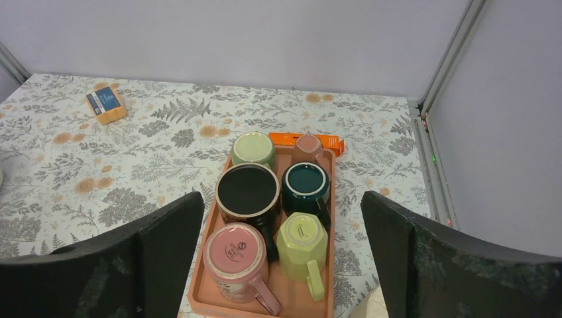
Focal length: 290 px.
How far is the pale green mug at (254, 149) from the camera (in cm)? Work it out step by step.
Physical span ≈ 8.0 cm
Endpoints: (232, 146), (275, 152)
Span in pixels = √((275 - 232)² + (152 - 146)²) = 43 px
Depth = focal length · physical span / span in pixels = 290 · 8.0 / 43 = 54.0 cm
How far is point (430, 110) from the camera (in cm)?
76.1
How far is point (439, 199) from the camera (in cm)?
58.4
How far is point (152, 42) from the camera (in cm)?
73.8
